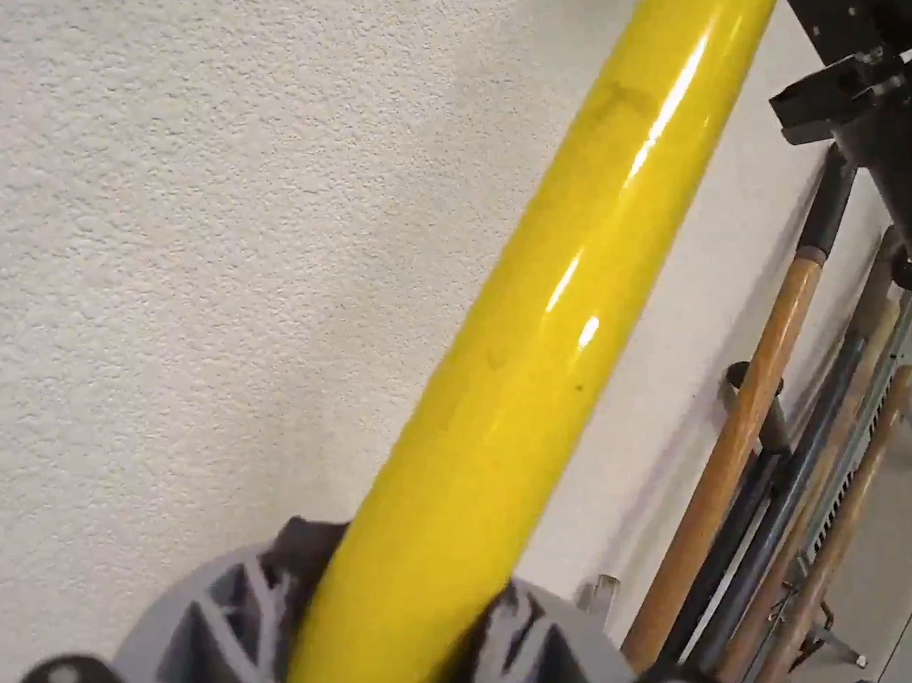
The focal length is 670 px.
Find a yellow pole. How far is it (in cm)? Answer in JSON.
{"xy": [461, 491], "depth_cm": 10.4}
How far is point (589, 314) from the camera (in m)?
0.11
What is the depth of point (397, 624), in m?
0.10
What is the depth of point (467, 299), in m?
0.43
